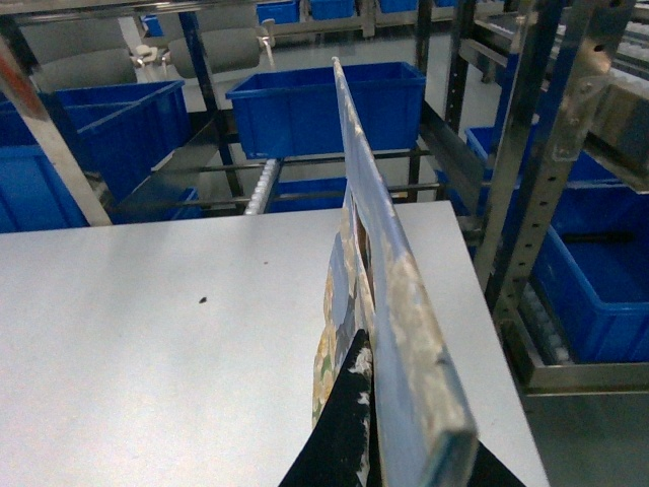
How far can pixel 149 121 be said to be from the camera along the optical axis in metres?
0.980

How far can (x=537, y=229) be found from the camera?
731 mm

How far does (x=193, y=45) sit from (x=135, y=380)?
93.4 cm

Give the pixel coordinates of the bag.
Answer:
(390, 275)

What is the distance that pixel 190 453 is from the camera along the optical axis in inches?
15.31

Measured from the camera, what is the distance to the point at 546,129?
1.979ft

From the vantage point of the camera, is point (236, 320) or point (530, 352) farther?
point (530, 352)

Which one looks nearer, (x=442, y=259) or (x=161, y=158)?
(x=442, y=259)

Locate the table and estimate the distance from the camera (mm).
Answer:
[153, 355], 477 mm

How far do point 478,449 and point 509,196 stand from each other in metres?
0.654

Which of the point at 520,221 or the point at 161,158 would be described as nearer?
the point at 520,221

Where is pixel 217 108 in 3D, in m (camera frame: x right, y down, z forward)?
(-0.332, -0.422, 1.181)

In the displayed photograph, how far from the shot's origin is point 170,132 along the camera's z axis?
3.577ft

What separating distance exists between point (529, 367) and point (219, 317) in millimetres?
657

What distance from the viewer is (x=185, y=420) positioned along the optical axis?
0.413 m

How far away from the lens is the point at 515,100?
544 millimetres

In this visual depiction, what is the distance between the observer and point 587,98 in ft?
1.828

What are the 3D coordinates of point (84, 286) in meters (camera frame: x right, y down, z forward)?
(-0.349, 0.045, 0.577)

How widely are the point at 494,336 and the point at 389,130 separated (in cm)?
64.2
